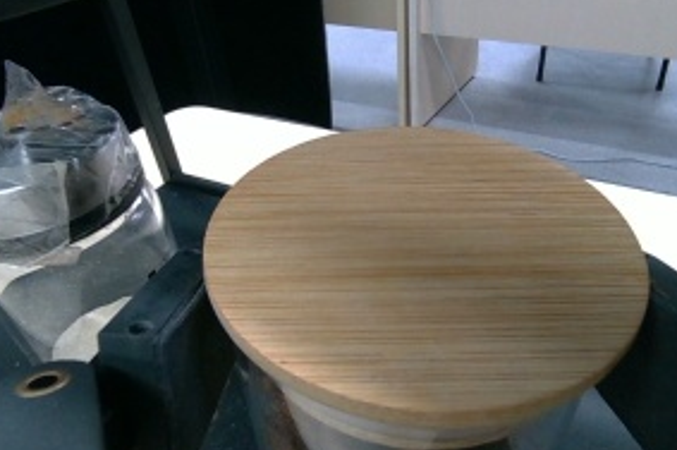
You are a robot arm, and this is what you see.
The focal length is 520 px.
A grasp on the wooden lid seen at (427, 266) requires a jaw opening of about 54 mm.
